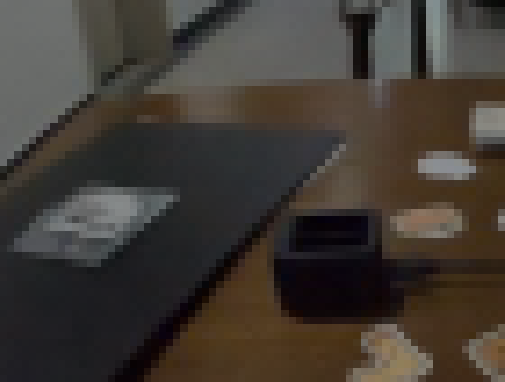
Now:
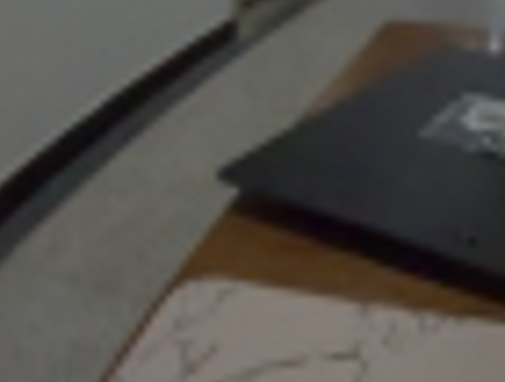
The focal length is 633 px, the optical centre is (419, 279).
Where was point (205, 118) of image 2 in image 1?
hidden
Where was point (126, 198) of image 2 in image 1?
out of view
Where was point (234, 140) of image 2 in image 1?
hidden
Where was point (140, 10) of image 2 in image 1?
out of view
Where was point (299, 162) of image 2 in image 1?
out of view
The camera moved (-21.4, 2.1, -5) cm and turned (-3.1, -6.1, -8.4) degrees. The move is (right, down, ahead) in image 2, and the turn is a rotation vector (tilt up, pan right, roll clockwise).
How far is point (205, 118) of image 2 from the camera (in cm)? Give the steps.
In image 1: hidden, so can't triangulate
Depth by eye ≈ 212.4 cm
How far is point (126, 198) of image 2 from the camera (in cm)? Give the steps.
In image 1: out of view, so can't triangulate
Depth by eye ≈ 171.3 cm
